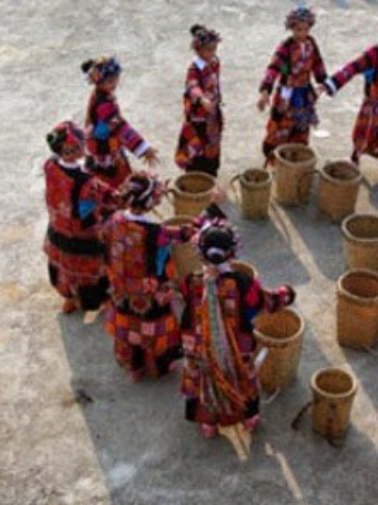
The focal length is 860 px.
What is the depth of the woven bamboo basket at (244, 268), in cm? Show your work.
Edges: (231, 263), (257, 274)
Physical size: about 19.7 cm
Apparent size = sqrt((257 - 231)^2 + (274 - 263)^2) = 28 px
Distance = focal length * physical size / apparent size = 860 * 19.7 / 28 = 605.1 cm
